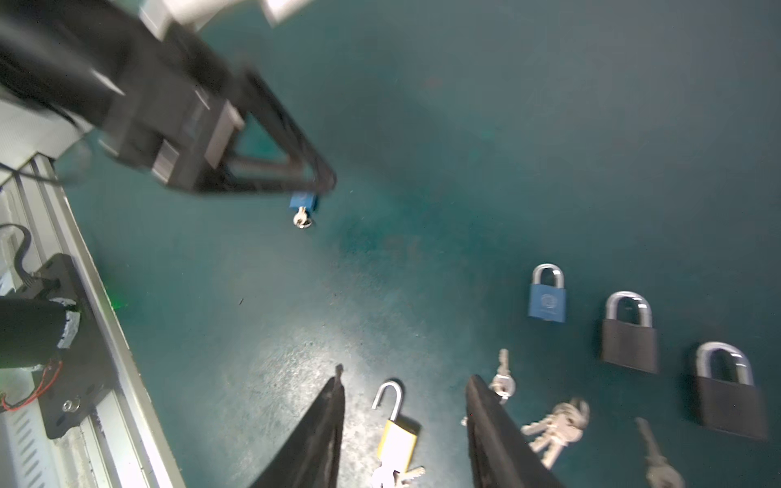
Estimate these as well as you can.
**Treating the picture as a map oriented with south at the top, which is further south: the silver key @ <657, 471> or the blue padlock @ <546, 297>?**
the blue padlock

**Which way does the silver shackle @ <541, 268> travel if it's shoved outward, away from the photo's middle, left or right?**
right

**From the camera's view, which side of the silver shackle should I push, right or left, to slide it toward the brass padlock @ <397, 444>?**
right

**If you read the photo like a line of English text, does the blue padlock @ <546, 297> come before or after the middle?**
after

